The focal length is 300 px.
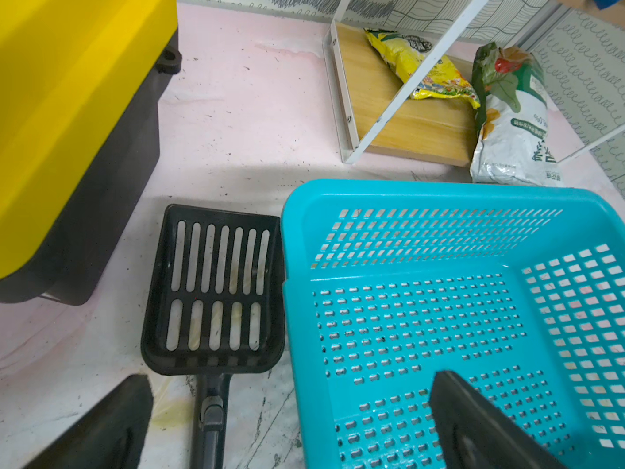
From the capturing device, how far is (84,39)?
0.365 ft

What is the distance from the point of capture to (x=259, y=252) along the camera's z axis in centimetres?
26.5

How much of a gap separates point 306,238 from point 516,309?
267 millimetres

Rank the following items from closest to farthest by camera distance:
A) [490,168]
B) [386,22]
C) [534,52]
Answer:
[490,168] < [386,22] < [534,52]

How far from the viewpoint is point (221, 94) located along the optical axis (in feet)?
1.080

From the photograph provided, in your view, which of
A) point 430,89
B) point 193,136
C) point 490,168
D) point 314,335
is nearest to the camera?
point 314,335

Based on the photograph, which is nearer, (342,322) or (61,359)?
(61,359)

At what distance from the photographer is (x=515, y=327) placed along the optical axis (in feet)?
1.091

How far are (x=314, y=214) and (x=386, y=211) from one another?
59 millimetres

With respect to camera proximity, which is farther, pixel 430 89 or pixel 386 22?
pixel 386 22

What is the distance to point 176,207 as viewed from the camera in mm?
241

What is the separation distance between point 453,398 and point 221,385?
166 millimetres

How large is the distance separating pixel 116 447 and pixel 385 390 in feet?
0.719

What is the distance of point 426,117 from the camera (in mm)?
387

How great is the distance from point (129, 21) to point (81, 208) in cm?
8.3

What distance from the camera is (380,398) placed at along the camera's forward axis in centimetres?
25.1

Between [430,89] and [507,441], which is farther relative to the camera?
[430,89]

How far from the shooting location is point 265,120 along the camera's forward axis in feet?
1.106

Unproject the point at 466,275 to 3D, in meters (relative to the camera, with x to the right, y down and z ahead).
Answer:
(0.165, 0.041, 0.336)

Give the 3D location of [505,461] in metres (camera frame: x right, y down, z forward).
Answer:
(0.042, 0.046, 0.070)

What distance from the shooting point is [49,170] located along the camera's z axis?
0.098 meters

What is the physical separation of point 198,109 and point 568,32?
80.2 centimetres

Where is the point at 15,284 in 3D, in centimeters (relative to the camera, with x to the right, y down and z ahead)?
(-11.1, 1.7, 10.4)
